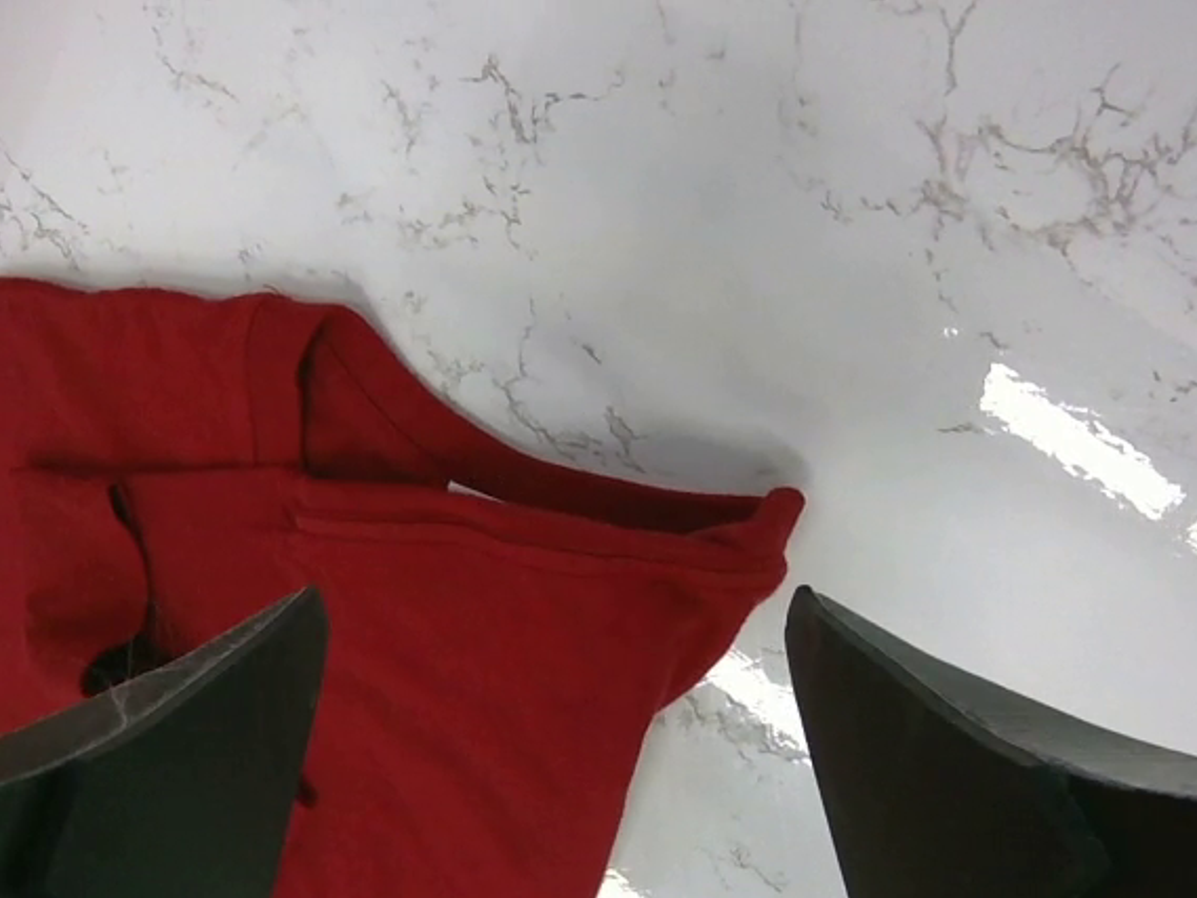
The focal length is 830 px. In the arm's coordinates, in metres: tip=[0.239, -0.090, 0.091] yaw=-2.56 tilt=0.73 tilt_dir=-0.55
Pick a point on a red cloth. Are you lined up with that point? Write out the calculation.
Red cloth: pixel (518, 627)
Going straight down, the gripper lands at: (647, 527)
Error right in the picture ≈ -0.040 m
Error up in the picture ≈ -0.035 m
Picture right, in the arm's axes = (cos(yaw), sin(yaw)) = (cos(-2.56), sin(-2.56)) = (-0.836, -0.549)
Picture up, in the arm's axes = (-sin(yaw), cos(yaw)) = (0.549, -0.836)
Move = error right × picture right + error up × picture up = -0.040 × (-0.836, -0.549) + (-0.035) × (0.549, -0.836) = (0.014, 0.051) m
Target = tip + move = (0.239, -0.090) + (0.014, 0.051) = (0.253, -0.039) m
Distance to move = √(0.014² + 0.051²) = 0.053 m
Lined up (within 0.02 m)? 0.053 ≥ 0.02, so no
